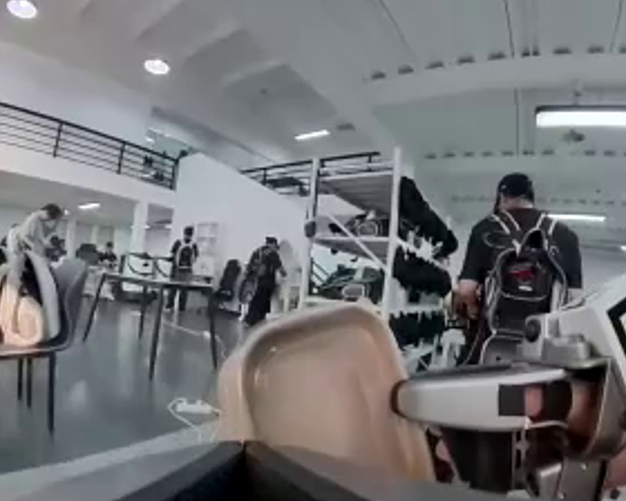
Input: Pixel (267, 405) vs pixel (376, 25): is the first one nearer the camera? Yes or no?
Output: Yes
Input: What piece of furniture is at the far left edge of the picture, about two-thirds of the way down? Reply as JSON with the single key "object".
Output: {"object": "chair"}
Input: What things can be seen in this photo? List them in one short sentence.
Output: There are several people, some wearing backpacks, along with a chair, a table, metal shelving, a balcony railing, ceiling lights, a beige tray-like object and part of a gripper.
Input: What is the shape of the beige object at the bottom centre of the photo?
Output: Shallow, with rounded corners and a raised rim
Input: which of pixel (441, 3) and pixel (513, 428) does the camera see from farther away
Output: Pixel (441, 3)
